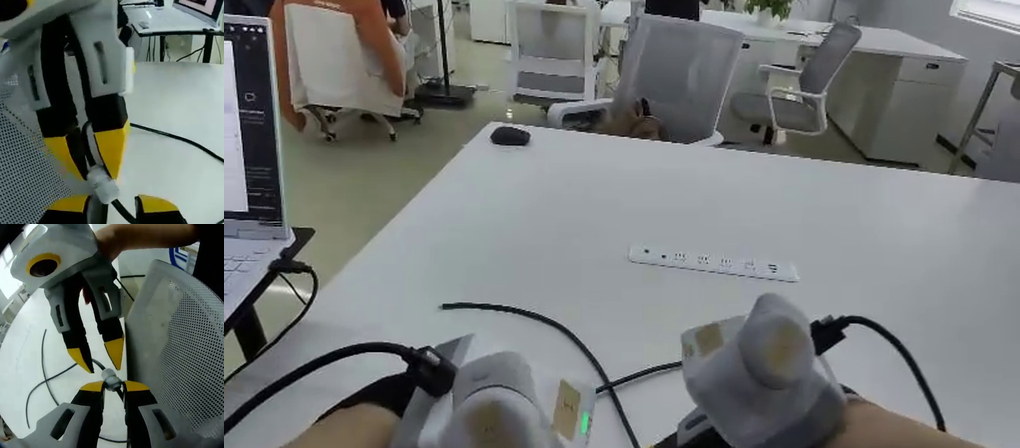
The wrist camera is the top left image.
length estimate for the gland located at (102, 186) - 31mm.
